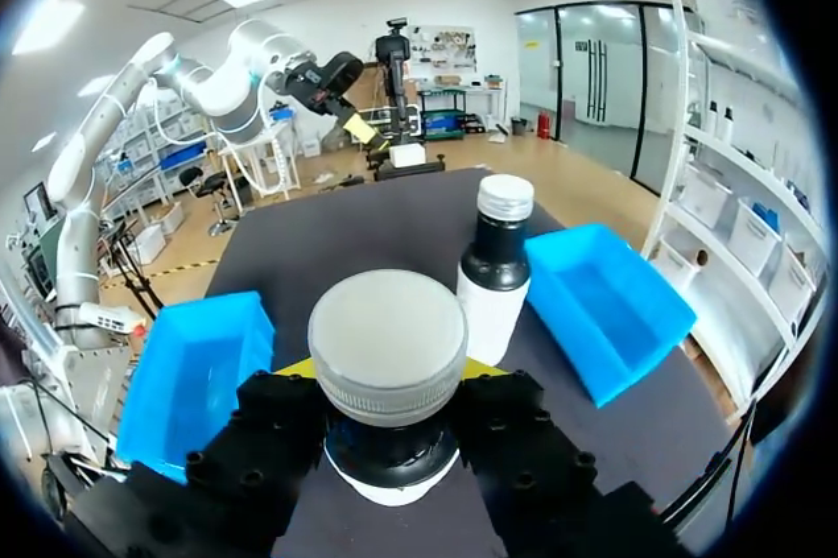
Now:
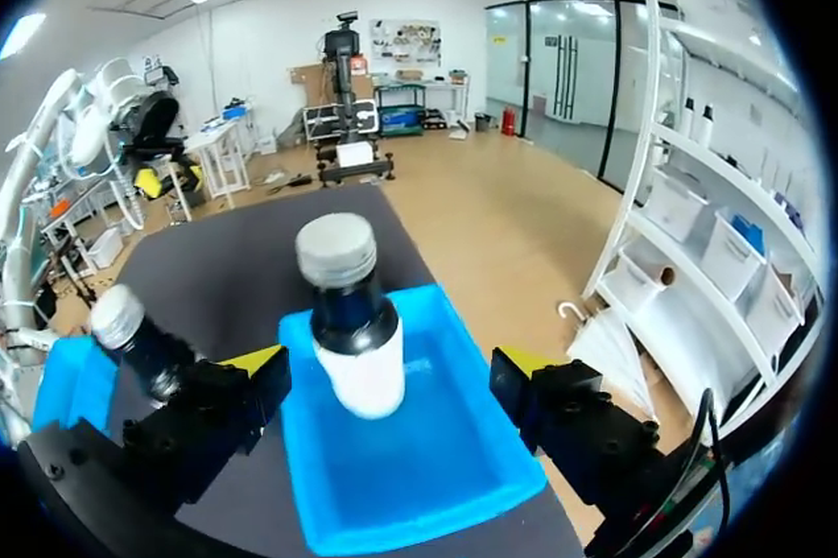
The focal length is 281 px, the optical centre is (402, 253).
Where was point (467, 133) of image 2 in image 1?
[506, 137]
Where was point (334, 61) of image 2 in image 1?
[386, 65]
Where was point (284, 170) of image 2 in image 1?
[333, 171]
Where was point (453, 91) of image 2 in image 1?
[489, 96]
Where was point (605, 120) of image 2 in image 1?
[635, 122]
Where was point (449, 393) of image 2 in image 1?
[617, 297]
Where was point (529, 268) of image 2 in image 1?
hidden
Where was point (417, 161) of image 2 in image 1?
[461, 163]
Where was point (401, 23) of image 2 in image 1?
[438, 29]
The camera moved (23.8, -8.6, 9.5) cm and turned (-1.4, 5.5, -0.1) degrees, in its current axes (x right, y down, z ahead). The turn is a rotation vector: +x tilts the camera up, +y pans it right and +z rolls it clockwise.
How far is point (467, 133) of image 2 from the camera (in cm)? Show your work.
In image 1: (506, 137)
Lens distortion: too large to triangulate
Depth by eye ~ 366.9 cm
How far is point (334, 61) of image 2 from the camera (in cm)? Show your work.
In image 1: (386, 65)
Lens distortion: too large to triangulate
Depth by eye ~ 193.5 cm
